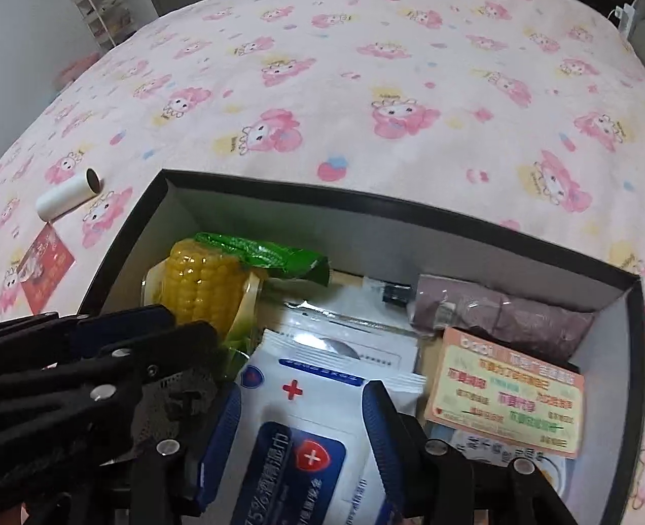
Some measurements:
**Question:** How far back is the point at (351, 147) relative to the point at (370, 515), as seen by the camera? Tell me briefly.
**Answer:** The point at (351, 147) is farther by 0.187 m.

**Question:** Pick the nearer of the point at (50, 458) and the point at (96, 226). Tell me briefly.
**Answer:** The point at (50, 458) is the nearer one.

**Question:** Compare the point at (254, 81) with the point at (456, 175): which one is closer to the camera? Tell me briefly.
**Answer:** I'd say the point at (456, 175).

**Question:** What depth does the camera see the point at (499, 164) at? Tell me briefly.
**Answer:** I'd say 0.264 m.

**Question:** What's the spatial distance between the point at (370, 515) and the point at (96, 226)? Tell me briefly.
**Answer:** Approximately 0.369 m.

